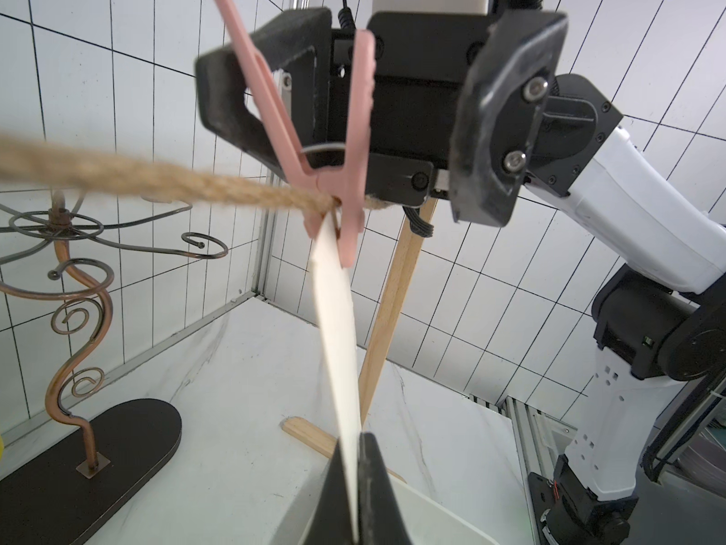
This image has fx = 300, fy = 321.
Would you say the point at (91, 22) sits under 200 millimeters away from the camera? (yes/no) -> No
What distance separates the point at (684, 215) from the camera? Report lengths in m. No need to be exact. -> Roughly 0.26 meters
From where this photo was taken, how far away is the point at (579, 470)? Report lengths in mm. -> Roughly 431 millimeters
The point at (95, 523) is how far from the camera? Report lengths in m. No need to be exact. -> Roughly 0.32 meters
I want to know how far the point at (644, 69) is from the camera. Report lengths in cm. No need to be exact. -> Roughly 51 centimeters
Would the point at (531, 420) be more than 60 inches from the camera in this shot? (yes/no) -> No
